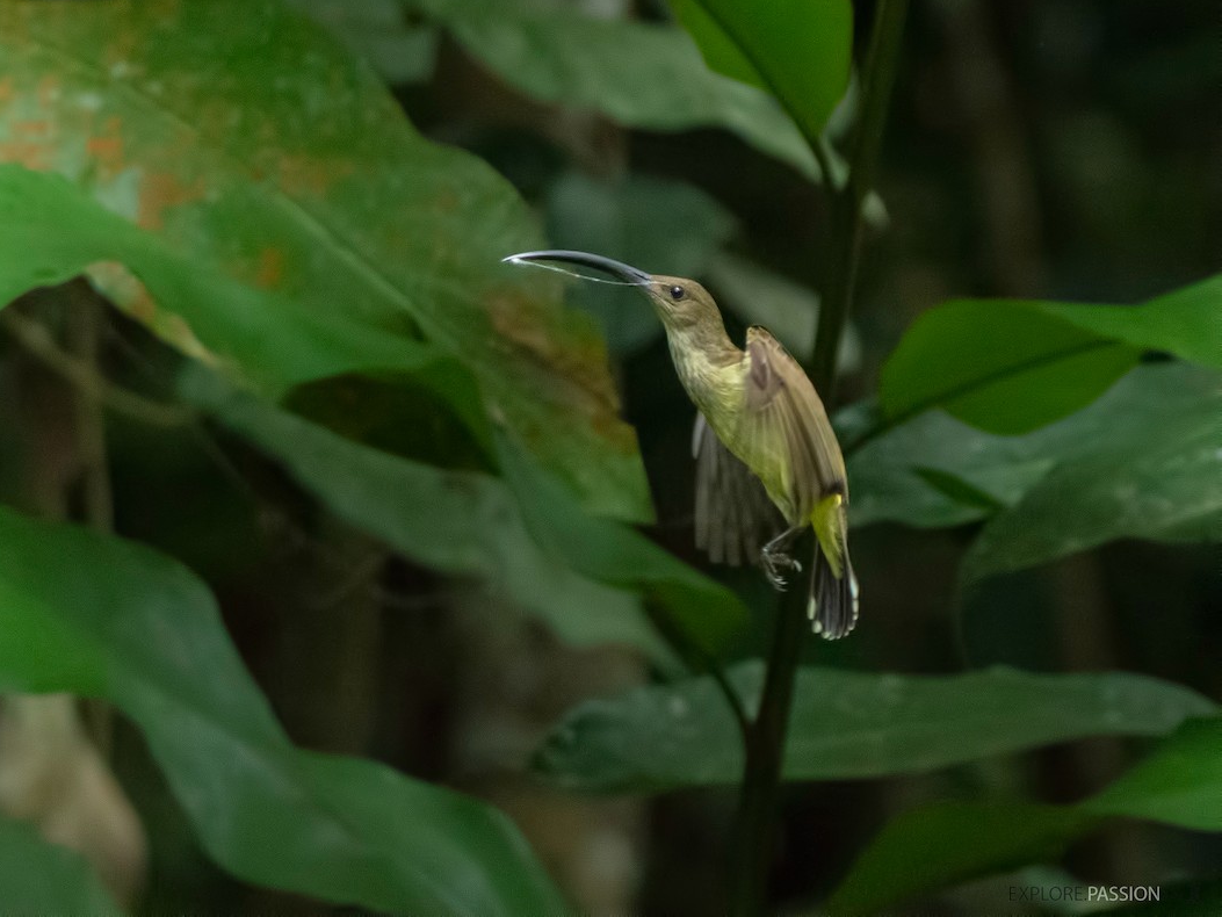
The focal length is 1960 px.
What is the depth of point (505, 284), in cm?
67.1
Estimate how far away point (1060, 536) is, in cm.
66.7
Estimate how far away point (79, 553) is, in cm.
66.5
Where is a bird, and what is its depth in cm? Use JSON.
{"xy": [750, 442], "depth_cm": 45.9}
